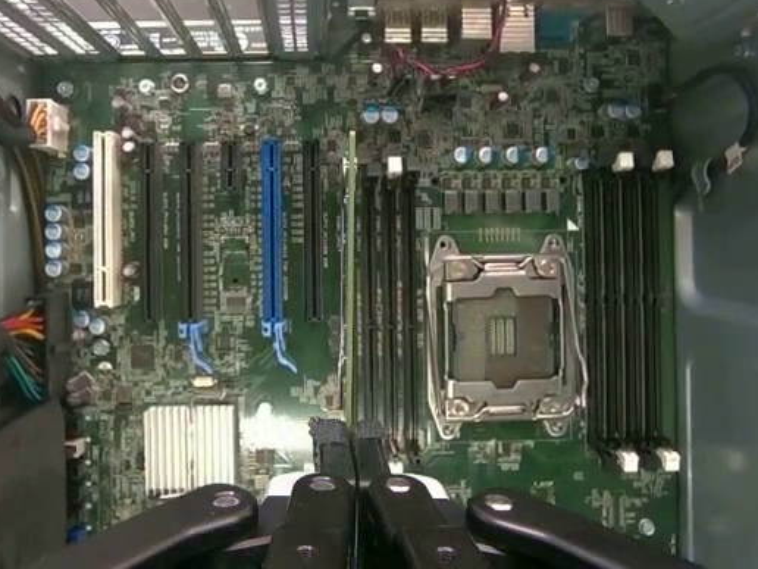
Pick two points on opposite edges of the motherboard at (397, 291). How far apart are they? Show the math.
Real size ≈ 30.5 cm
Opposite edges: (73, 299), (670, 285)
Size in the image = sqrt((670 - 73)^2 + (299 - 285)^2) = 597 px
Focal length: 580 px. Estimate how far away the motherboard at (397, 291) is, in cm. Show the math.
Depth = focal length * real size / size in the image = 580 * 30.5 / 597 = 29.6 cm
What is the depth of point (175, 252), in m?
0.294
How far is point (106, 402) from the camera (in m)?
0.292
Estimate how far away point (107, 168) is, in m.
0.281
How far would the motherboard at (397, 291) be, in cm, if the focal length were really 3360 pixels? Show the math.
Depth = focal length * real size / size in the image = 3360 * 30.5 / 597 = 171.7 cm
